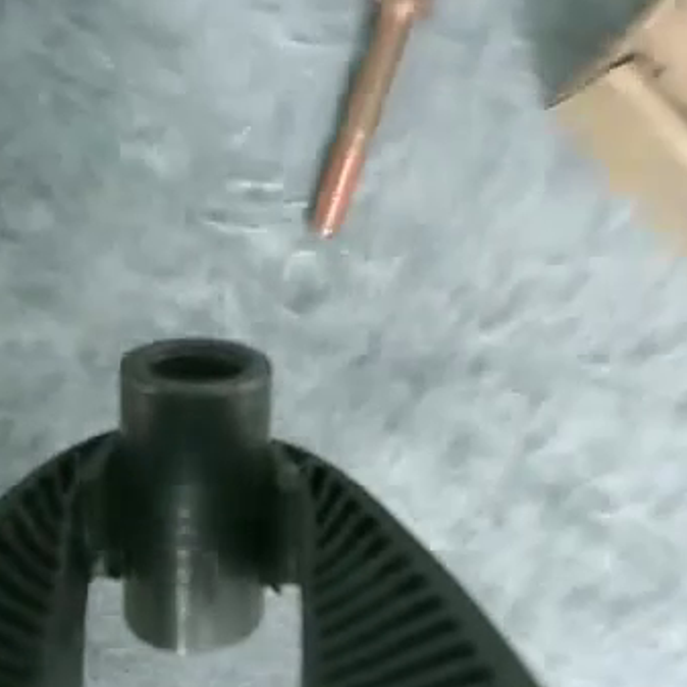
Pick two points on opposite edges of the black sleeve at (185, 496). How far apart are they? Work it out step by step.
Physical size: about 2.4 cm
Endpoints: (104, 496), (290, 496)
Size in the image = 290 - 104 = 186 px
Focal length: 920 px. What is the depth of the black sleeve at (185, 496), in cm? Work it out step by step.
Distance = focal length * physical size / size in the image = 920 * 2.4 / 186 = 11.9 cm
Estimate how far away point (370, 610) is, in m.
0.094
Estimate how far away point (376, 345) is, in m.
0.260
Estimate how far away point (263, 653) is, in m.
0.263
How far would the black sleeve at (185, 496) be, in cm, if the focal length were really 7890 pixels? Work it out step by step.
Distance = focal length * physical size / size in the image = 7890 * 2.4 / 186 = 101.8 cm
